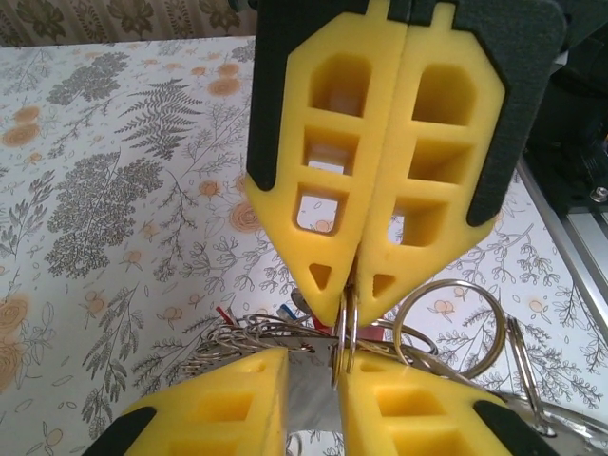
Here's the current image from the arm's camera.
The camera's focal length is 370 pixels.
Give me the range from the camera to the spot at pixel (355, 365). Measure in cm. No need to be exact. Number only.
8
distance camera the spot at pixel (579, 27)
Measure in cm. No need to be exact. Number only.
9
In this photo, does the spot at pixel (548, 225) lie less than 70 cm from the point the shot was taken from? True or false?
True
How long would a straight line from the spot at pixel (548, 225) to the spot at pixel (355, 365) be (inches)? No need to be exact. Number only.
12
